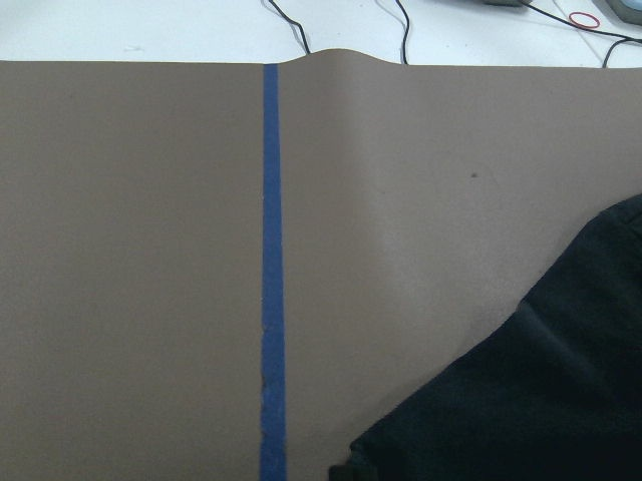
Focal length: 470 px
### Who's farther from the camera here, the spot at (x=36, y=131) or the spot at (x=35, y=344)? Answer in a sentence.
I'd go with the spot at (x=36, y=131).

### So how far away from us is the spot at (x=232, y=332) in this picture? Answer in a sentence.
I'd say 20.9 centimetres.

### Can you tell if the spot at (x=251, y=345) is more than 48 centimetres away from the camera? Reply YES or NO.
NO.

